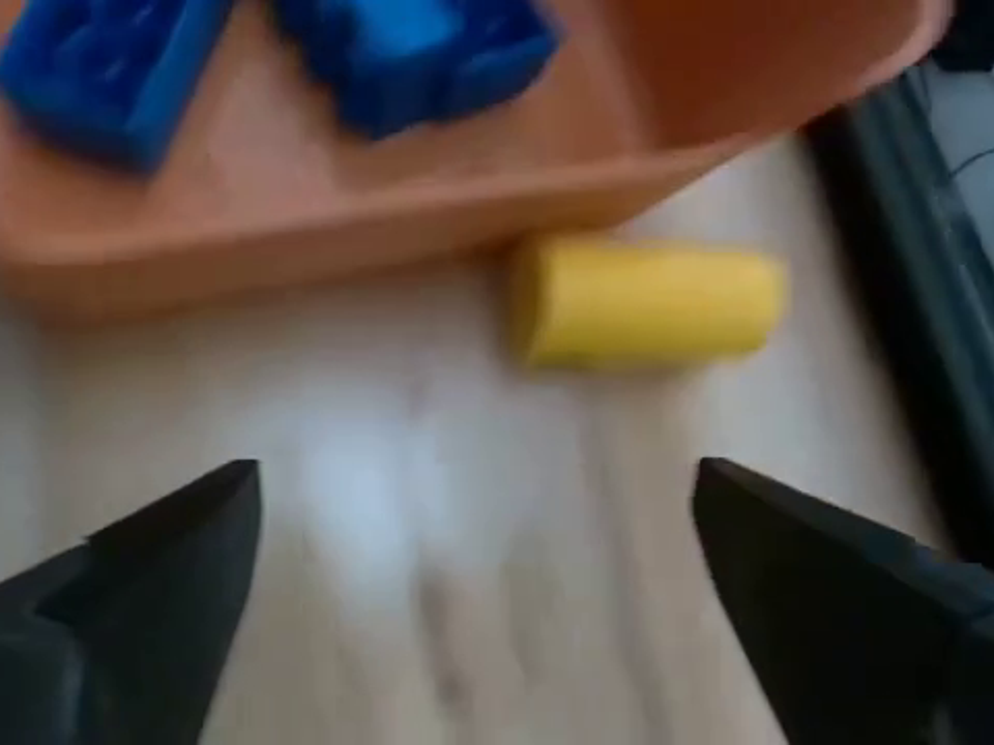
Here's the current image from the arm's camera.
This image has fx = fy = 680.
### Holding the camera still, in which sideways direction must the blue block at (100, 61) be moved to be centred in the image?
right

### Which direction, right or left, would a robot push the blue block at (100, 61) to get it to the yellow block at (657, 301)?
right

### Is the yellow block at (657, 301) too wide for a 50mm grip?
no

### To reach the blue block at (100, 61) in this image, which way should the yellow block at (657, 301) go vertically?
up

